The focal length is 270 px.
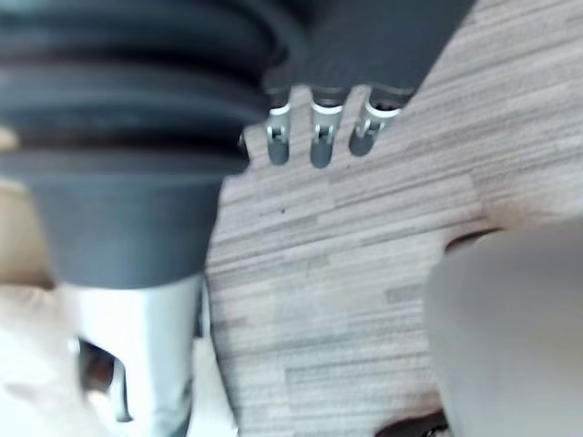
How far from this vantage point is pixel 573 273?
0.561 ft

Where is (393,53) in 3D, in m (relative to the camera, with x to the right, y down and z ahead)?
(0.027, -0.043, 0.067)

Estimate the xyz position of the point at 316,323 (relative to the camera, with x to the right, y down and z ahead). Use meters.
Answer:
(0.059, 0.174, 0.504)

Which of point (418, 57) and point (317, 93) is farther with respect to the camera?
point (317, 93)

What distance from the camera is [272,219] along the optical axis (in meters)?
0.557

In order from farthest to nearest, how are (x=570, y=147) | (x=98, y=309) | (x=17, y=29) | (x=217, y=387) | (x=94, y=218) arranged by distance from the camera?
(x=217, y=387), (x=570, y=147), (x=98, y=309), (x=94, y=218), (x=17, y=29)

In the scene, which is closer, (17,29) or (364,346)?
(17,29)

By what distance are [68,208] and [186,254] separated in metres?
0.033

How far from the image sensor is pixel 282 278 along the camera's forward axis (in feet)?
1.754

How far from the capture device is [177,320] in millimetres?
110

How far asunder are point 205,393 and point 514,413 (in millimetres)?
494

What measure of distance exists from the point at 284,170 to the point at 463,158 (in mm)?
316

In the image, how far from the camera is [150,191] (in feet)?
0.203

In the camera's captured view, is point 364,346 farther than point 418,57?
Yes

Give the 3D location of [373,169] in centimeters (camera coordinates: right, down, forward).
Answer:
(16.5, -10.9, 50.4)

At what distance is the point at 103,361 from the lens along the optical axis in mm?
114

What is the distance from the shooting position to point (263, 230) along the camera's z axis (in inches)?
22.08

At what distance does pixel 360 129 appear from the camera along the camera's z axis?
5.65 inches

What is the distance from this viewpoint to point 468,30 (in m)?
0.478

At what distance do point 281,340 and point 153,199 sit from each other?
0.507 metres

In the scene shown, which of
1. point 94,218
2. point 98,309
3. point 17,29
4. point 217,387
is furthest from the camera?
point 217,387

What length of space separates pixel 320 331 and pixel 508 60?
1.859 ft

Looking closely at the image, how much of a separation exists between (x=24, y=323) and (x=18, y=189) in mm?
248
